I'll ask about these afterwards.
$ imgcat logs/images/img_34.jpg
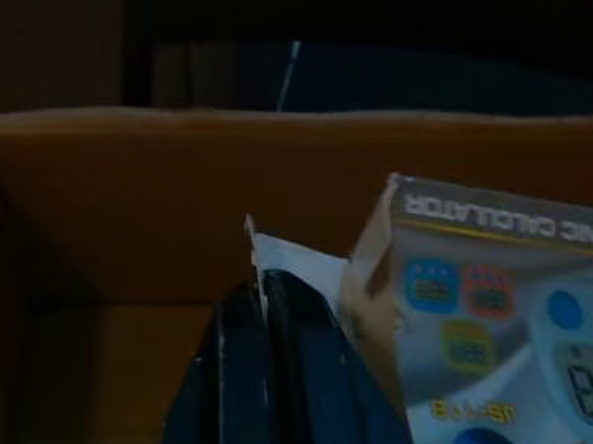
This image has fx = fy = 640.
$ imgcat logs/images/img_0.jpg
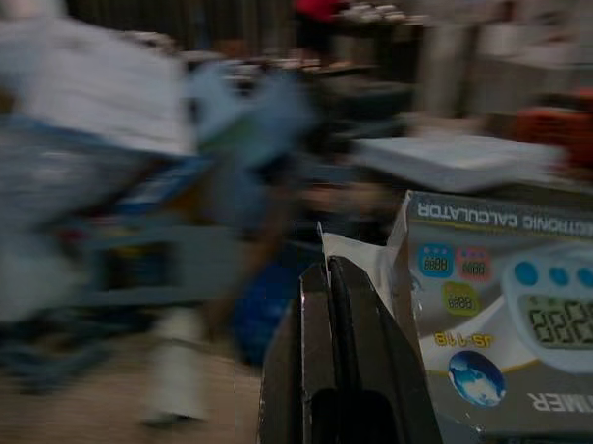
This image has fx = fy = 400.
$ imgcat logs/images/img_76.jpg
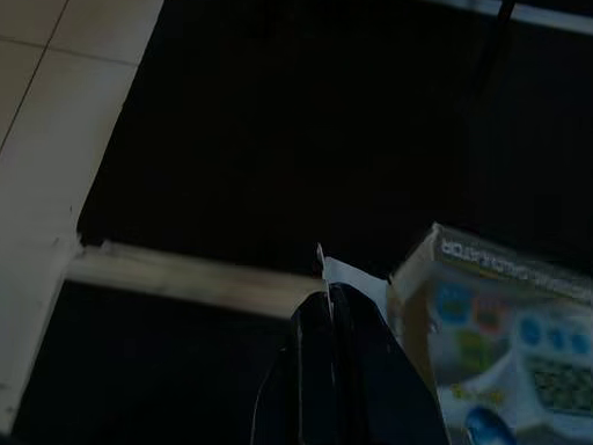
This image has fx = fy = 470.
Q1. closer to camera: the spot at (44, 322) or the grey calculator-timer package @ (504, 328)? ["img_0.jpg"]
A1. The grey calculator-timer package @ (504, 328).

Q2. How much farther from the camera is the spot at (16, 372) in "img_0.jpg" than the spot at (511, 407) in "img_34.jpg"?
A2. 102 mm.

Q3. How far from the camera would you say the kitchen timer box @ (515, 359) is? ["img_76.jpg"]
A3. 131 mm.

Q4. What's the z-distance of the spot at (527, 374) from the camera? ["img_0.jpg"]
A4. 109 mm.

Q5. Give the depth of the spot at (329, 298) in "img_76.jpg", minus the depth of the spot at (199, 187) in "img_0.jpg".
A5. -150 mm.

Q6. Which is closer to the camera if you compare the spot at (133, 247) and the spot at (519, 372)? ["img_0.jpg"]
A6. The spot at (519, 372).

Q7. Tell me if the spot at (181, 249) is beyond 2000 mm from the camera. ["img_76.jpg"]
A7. No.

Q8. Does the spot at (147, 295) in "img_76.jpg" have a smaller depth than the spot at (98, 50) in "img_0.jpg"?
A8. No.

